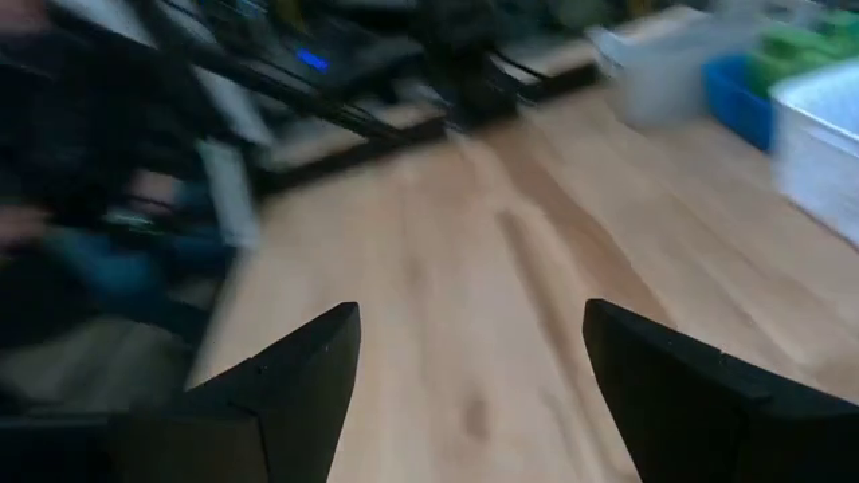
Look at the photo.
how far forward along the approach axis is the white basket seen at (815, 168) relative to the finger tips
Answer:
21 centimetres
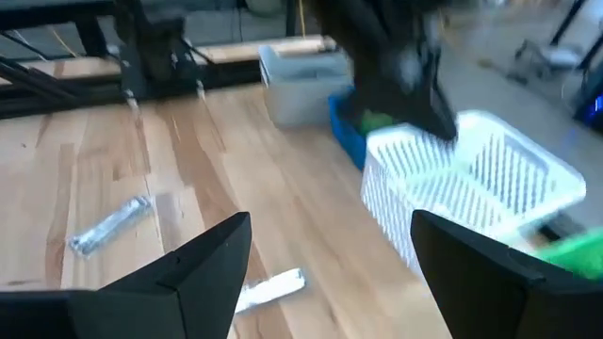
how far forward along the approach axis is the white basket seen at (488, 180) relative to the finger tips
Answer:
28 centimetres
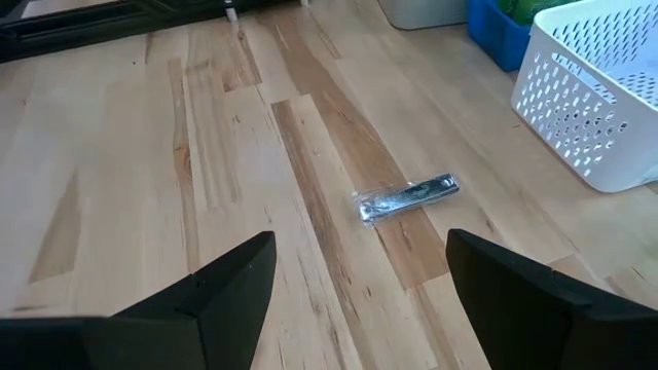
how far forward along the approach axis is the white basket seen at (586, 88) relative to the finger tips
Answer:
16 centimetres
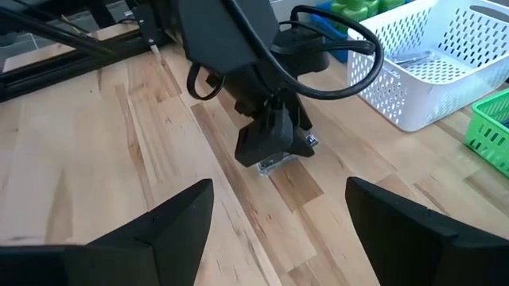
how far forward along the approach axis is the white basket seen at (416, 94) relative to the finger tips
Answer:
18 centimetres
